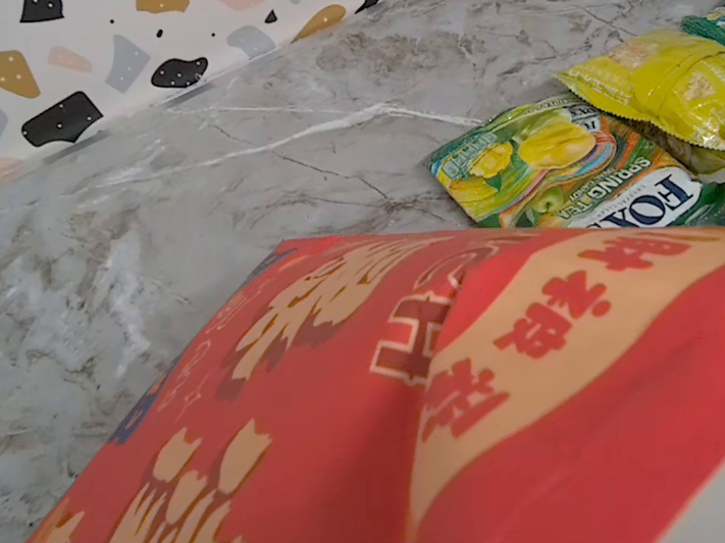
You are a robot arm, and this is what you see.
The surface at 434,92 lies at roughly 0.523 metres from the camera.
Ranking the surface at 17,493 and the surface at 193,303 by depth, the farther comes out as the surface at 193,303.
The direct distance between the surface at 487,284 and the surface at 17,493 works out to 0.329 metres.
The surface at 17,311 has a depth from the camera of 0.441 metres.
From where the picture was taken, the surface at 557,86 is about 0.512 metres away.
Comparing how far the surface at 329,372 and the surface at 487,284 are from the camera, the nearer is the surface at 487,284.
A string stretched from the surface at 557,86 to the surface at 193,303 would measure 0.307 metres.
